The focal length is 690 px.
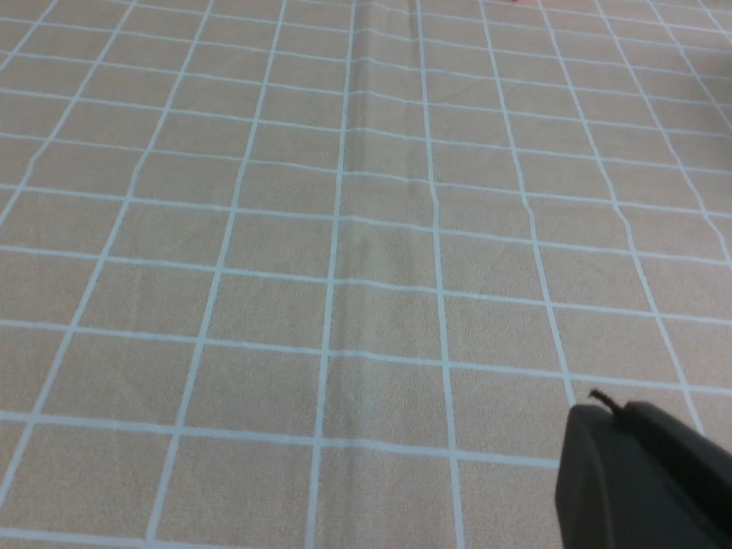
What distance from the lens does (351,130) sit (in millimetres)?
390

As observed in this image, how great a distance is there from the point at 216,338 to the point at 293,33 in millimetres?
276

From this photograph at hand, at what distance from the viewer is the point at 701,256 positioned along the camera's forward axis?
35.0cm

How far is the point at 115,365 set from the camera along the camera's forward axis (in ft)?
0.824

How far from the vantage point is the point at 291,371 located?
259mm

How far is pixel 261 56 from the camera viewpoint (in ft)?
1.443

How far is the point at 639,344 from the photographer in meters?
0.297

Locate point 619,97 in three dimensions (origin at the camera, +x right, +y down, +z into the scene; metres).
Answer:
(0.167, -0.117, 0.464)

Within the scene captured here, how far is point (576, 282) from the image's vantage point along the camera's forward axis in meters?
0.321

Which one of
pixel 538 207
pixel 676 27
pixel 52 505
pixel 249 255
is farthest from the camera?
pixel 676 27

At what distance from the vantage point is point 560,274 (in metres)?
0.323

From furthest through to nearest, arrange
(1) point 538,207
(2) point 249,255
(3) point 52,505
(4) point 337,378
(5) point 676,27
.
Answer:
(5) point 676,27 → (1) point 538,207 → (2) point 249,255 → (4) point 337,378 → (3) point 52,505

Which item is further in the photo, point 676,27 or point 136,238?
point 676,27

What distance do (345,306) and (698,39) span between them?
0.430 m

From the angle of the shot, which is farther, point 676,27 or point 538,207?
point 676,27

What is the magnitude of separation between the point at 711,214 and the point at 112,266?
307mm

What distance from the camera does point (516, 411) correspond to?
261 mm

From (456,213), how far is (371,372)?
4.57 inches

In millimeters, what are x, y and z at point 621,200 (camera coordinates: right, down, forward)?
(137, -40, 376)

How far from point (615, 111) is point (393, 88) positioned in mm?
144

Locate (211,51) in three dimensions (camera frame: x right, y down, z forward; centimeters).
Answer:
(-9.8, -14.1, 43.5)

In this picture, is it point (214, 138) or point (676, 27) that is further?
point (676, 27)

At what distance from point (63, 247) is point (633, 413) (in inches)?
9.88
